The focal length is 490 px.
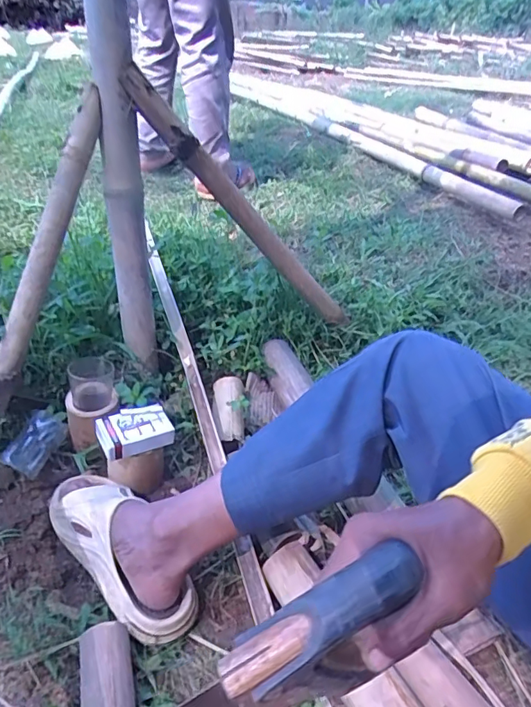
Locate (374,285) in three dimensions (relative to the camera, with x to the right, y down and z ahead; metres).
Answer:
(0.256, -0.159, 1.157)

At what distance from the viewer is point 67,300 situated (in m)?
0.80

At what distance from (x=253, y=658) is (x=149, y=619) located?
355 millimetres

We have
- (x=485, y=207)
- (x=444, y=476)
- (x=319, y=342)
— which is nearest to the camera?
(x=444, y=476)

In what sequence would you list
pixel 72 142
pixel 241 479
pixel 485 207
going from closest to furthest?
pixel 241 479 → pixel 72 142 → pixel 485 207

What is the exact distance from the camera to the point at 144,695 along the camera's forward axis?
1.711 feet

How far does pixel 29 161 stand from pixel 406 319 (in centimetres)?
135.1

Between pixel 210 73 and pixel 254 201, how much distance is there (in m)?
0.38

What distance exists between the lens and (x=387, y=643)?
28.1 centimetres

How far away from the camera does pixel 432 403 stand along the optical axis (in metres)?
0.49

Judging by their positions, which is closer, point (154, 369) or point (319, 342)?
point (154, 369)

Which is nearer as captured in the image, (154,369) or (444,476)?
(444,476)

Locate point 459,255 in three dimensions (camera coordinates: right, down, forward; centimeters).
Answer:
(52.5, -26.4, 132.8)

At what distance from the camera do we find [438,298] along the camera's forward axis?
116.4 cm

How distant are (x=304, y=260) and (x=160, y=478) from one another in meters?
0.72

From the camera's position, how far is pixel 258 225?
880 millimetres

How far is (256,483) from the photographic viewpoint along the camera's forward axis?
1.821 feet

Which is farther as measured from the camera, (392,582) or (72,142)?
(72,142)

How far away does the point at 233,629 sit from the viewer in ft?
1.97

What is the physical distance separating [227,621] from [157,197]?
1.29 meters

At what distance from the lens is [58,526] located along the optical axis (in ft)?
2.14

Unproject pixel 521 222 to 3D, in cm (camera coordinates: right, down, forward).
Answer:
(81.9, -42.1, 157.5)

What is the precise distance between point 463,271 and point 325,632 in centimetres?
116.5
